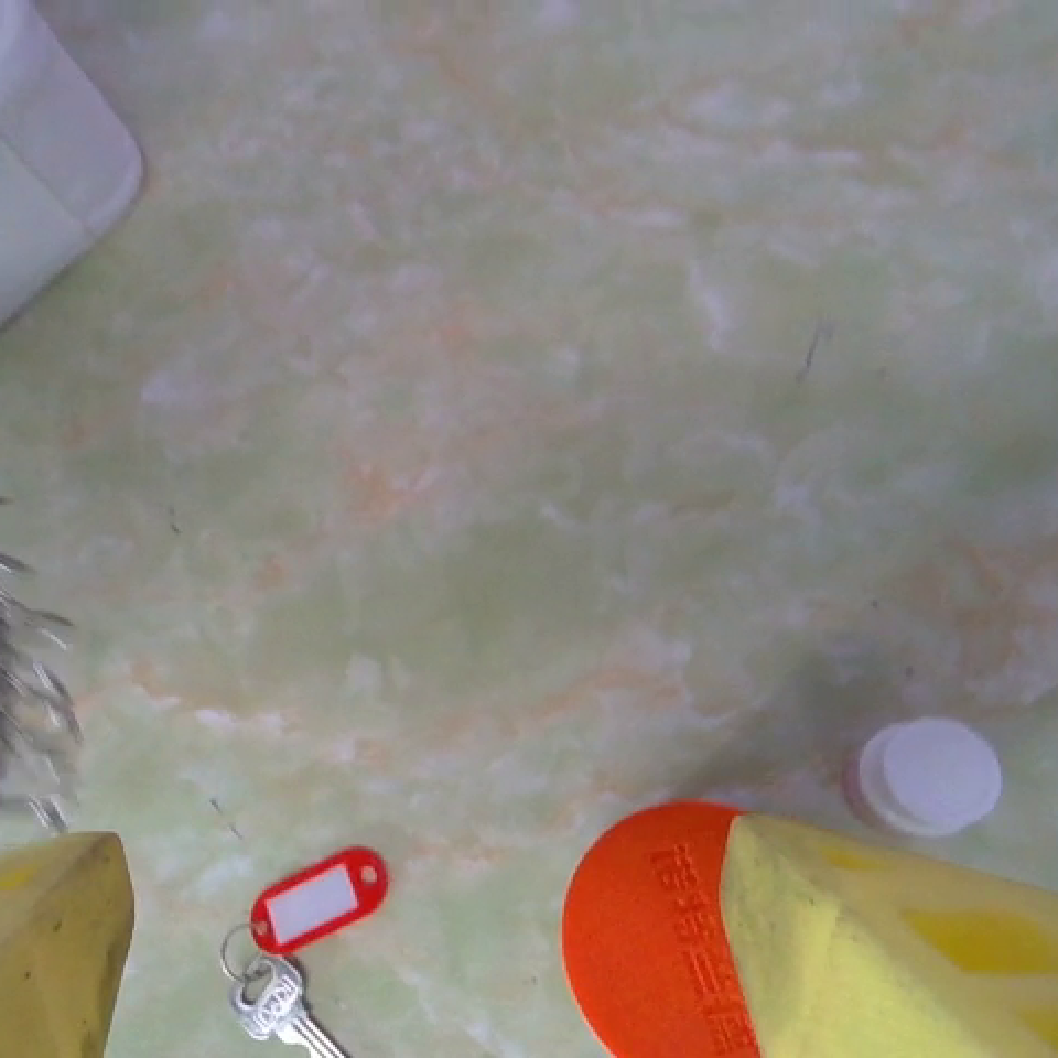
What does the red-tagged key measure across? Answer in inches.
Answer: 0.8 inches.
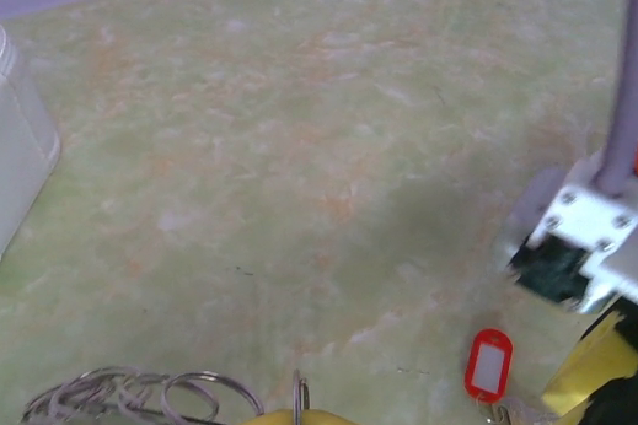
What does the red key tag measure across? Answer in inches.
Answer: 0.9 inches.
